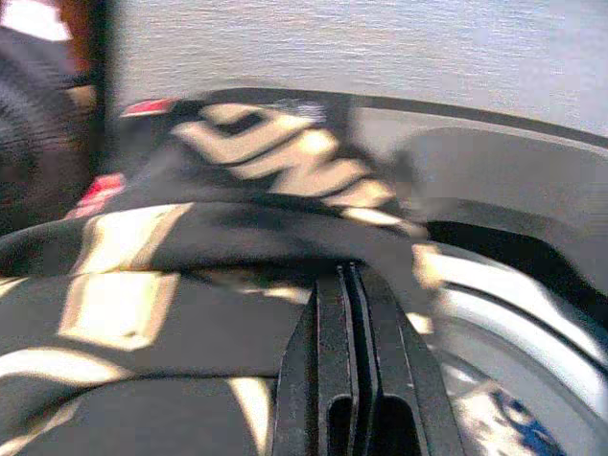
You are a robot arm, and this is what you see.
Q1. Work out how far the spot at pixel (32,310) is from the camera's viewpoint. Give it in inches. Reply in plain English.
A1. Approximately 4.0 in.

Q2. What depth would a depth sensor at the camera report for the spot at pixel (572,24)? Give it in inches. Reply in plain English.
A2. 15.3 in from the camera.

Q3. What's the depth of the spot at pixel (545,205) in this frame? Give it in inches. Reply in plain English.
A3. I'd estimate 12.1 in.

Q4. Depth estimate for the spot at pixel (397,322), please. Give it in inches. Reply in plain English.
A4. The camera is 3.2 in from the spot at pixel (397,322).

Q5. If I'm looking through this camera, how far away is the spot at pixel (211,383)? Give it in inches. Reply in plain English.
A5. It's roughly 3.6 in from the lens.

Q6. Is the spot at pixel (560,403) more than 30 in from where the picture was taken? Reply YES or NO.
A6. NO

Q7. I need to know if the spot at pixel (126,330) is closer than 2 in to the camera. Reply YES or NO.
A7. NO

